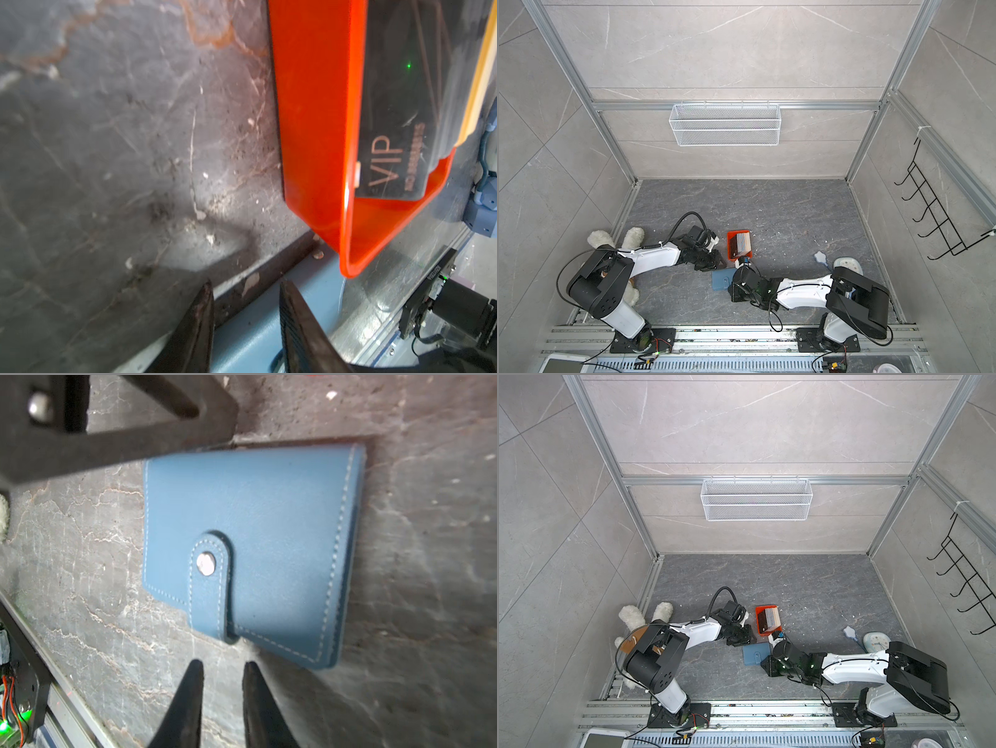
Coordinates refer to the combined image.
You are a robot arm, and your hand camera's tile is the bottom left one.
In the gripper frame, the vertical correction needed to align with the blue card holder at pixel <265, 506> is 6 cm up.
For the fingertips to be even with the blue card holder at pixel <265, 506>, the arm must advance 2 cm.
